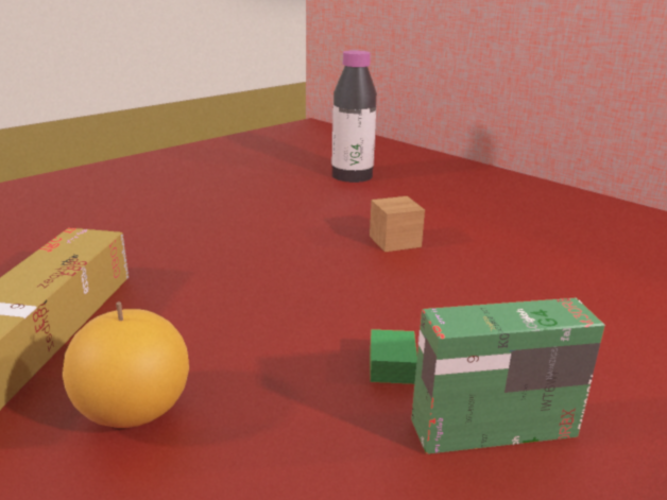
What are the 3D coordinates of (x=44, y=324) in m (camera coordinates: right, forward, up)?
(-0.180, 0.392, -0.046)

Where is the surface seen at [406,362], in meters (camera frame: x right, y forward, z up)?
(0.044, 0.380, -0.068)

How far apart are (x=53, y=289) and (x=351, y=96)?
1.300 feet

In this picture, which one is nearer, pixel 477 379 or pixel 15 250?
pixel 477 379

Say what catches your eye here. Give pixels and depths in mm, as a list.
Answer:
- box [503, 373]: 316 mm
- bottle [354, 120]: 696 mm
- cube [396, 223]: 550 mm
- block [393, 357]: 384 mm

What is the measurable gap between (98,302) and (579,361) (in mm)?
327

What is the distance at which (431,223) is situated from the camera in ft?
2.036

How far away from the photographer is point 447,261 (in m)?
0.543

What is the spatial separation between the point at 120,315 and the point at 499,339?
0.639 feet

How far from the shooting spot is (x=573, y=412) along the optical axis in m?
0.337

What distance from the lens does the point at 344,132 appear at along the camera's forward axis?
70.5 cm

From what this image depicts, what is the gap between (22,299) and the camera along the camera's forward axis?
389 mm

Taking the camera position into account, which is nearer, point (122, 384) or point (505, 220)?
point (122, 384)

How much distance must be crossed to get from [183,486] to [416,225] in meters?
0.322

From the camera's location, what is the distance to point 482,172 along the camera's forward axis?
772 mm

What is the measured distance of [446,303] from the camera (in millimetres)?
478

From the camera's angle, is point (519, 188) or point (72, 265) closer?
point (72, 265)

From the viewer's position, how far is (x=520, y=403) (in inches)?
12.89
